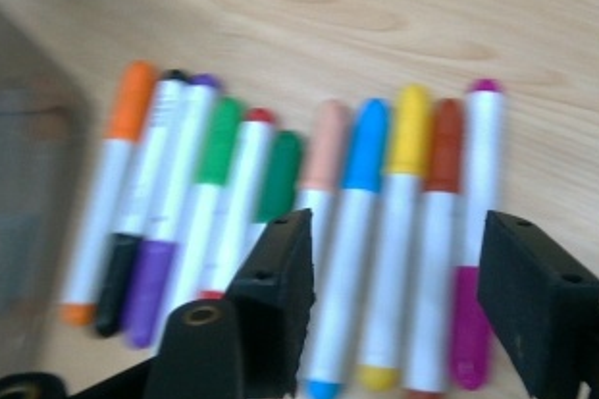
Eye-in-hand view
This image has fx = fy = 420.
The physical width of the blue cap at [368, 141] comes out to 1.5 centimeters.
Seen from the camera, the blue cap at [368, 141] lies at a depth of 19.0 centimeters.
